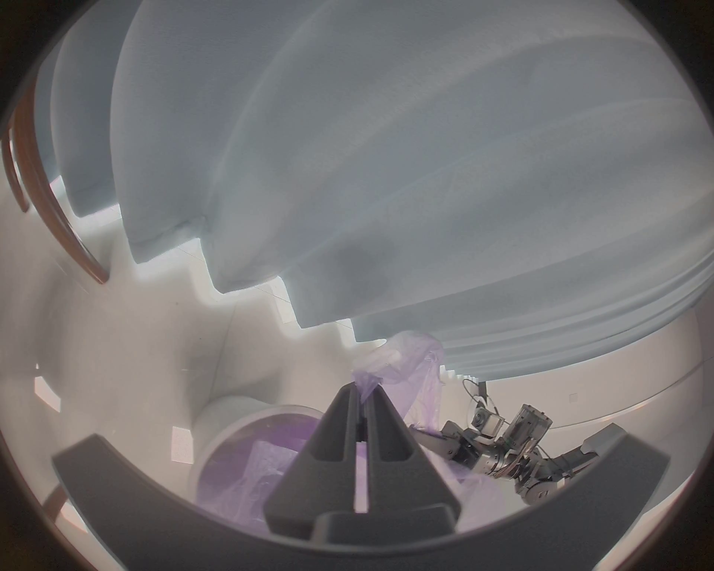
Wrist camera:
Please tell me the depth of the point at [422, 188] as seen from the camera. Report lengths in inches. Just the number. 8.9
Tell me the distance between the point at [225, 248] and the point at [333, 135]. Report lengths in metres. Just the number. 0.234
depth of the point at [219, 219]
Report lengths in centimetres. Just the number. 24.5
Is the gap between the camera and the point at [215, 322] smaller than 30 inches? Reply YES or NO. YES
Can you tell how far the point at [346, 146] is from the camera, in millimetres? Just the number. 112
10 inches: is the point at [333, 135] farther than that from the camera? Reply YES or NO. NO
